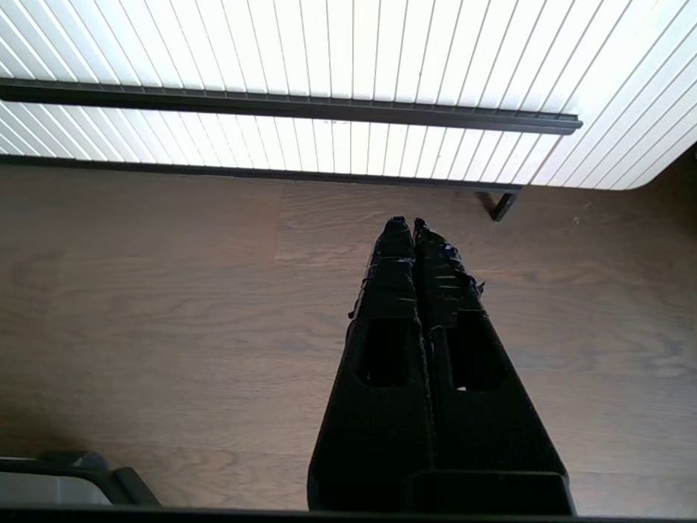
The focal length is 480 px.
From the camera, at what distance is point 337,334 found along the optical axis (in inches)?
27.16

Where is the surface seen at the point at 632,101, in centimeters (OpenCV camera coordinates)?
(27.8, -15.7, 45.8)

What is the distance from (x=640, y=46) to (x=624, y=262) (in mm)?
404

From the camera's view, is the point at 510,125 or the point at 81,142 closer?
the point at 510,125

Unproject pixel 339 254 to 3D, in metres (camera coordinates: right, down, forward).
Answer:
(-0.013, -0.010, 0.723)

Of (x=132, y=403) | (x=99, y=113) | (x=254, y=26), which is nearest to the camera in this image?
(x=254, y=26)

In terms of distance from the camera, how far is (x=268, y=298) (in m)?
0.70

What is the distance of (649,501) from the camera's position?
1.966 feet

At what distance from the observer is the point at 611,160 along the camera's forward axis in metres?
0.55

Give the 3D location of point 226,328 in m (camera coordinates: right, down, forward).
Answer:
(-0.171, 0.095, 0.688)

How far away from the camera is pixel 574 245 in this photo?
2.369 feet

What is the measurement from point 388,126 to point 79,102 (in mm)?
323

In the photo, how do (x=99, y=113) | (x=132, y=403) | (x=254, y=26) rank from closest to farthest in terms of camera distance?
(x=254, y=26) < (x=99, y=113) < (x=132, y=403)

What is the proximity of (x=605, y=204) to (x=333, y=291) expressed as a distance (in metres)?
0.45

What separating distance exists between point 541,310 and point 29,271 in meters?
0.75

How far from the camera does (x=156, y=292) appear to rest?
707 mm

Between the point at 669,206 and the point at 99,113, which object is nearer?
the point at 99,113

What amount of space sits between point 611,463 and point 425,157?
18.44 inches

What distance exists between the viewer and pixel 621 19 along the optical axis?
373mm

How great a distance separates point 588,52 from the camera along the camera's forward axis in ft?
1.33

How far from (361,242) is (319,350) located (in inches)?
6.87

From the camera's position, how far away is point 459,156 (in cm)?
57.6

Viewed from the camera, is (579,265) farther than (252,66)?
Yes
